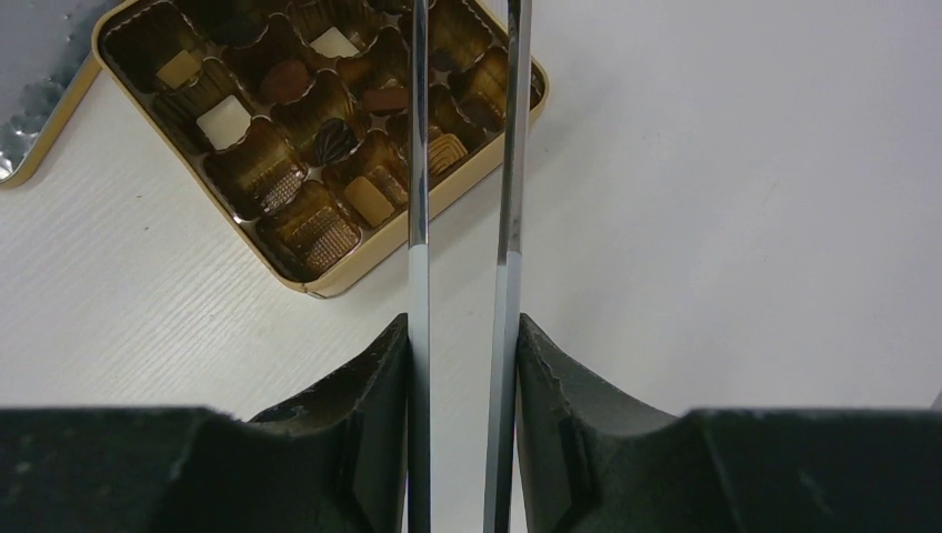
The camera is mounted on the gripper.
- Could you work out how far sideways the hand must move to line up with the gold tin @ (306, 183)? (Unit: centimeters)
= 9.1 to the left
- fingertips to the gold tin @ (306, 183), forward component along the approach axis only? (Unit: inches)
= 5.0
